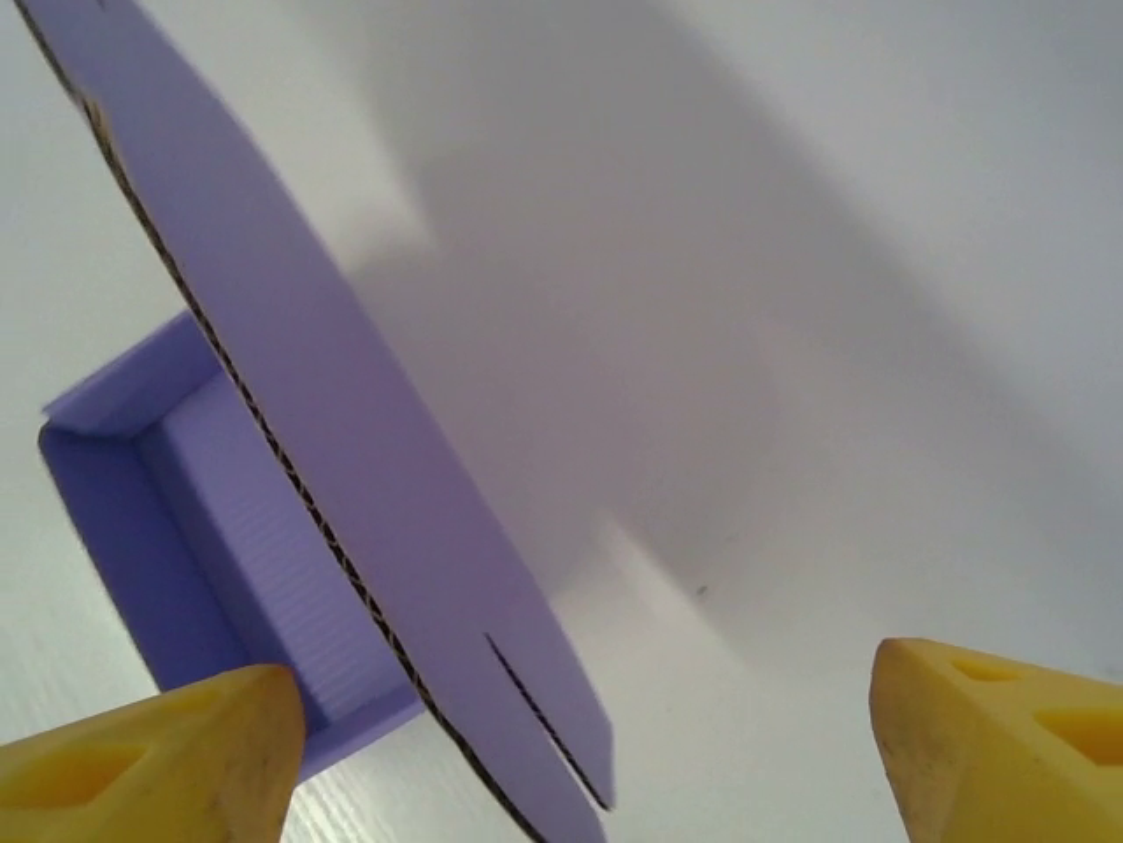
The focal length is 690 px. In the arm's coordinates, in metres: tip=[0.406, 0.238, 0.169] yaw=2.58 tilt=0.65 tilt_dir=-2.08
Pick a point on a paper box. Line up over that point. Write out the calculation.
Paper box: at (228, 566)
Where the gripper would land: (589, 605)
Error right in the picture ~ -0.135 m
Error up in the picture ~ 0.014 m
Picture right, in the arm's axes = (cos(yaw), sin(yaw)) = (cos(2.58), sin(2.58)) = (-0.846, 0.533)
Picture up, in the arm's axes = (-sin(yaw), cos(yaw)) = (-0.533, -0.846)
Move = error right * picture right + error up * picture up = -0.135 * (-0.846, 0.533) + 0.014 * (-0.533, -0.846) = (0.107, -0.084) m
New position = tip + move = (0.406, 0.238) + (0.107, -0.084) = (0.513, 0.154) m
Length of the move = sqrt(0.107**2 + (-0.084)**2) = 0.136 m
Already lined up (within 0.02 m)? 0.136 >= 0.02, so no
